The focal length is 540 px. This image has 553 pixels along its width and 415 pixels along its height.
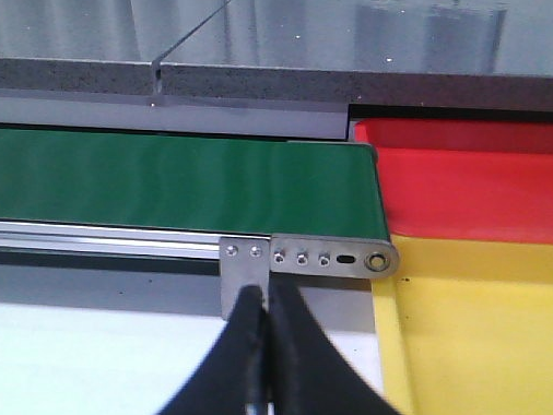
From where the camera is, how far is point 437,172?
22.62 inches

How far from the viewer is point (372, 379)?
33.5cm

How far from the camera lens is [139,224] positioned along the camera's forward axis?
13.98 inches

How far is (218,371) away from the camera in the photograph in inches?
3.16

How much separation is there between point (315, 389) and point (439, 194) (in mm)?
481

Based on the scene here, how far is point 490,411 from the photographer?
31.5 cm

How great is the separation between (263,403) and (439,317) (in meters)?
0.33

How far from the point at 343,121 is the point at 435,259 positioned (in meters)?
0.26

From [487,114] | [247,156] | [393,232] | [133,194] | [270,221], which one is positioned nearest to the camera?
[270,221]

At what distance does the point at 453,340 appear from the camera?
36.2cm

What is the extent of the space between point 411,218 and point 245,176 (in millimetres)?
166

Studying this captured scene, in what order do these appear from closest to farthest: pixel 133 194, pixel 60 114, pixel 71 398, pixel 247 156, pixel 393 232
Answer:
pixel 71 398 < pixel 133 194 < pixel 393 232 < pixel 247 156 < pixel 60 114

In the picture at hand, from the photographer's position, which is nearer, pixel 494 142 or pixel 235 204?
pixel 235 204

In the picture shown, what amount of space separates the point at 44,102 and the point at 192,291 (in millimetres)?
383

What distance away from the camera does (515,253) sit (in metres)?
0.41

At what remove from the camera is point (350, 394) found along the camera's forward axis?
74mm

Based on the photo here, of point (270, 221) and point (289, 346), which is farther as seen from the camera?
point (270, 221)

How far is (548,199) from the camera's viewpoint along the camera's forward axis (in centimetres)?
52.5

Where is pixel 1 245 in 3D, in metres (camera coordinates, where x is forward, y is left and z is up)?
(0.364, 0.186, -0.025)

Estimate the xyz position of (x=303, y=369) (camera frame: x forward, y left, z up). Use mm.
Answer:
(80, -4, -24)

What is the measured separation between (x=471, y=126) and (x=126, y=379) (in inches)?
17.97

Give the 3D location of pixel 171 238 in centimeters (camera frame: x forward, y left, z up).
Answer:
(35.2, 6.9, -2.0)

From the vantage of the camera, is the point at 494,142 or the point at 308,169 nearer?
the point at 308,169
